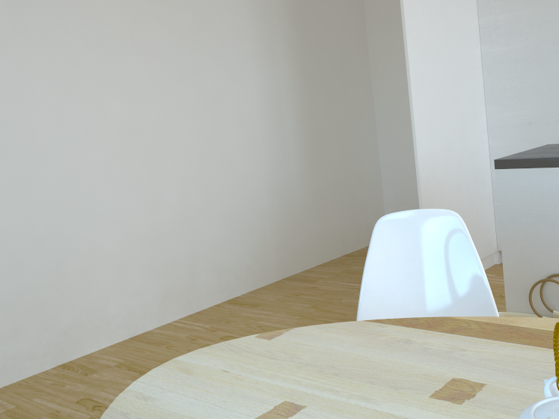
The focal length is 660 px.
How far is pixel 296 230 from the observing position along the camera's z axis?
5.16 m

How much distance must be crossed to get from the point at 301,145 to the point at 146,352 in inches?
83.4

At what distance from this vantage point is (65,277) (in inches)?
148

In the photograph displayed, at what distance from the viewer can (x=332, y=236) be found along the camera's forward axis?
5490 millimetres

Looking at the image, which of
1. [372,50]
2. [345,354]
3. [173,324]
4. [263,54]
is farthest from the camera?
[372,50]

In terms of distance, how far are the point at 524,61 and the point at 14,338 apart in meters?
3.52

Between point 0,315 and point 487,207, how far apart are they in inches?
123

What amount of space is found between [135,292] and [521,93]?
283 cm

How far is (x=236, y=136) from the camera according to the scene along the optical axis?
4.68m

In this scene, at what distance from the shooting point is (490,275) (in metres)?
4.45

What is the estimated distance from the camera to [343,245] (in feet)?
18.4

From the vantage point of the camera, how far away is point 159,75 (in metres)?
4.19

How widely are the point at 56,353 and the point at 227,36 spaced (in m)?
2.34

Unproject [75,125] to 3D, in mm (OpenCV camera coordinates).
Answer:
(-1153, -477, 3779)

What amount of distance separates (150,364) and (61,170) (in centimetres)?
117

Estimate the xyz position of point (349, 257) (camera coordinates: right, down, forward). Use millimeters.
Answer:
(583, 399, 5490)

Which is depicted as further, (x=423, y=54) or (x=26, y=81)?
(x=423, y=54)

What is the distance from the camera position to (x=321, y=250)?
17.7ft

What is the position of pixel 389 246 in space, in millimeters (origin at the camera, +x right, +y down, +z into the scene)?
(333, 112, 2000)

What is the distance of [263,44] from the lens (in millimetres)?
4863

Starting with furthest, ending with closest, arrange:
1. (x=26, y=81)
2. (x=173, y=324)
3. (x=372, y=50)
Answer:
(x=372, y=50)
(x=173, y=324)
(x=26, y=81)

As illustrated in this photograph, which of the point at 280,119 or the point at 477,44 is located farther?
the point at 280,119
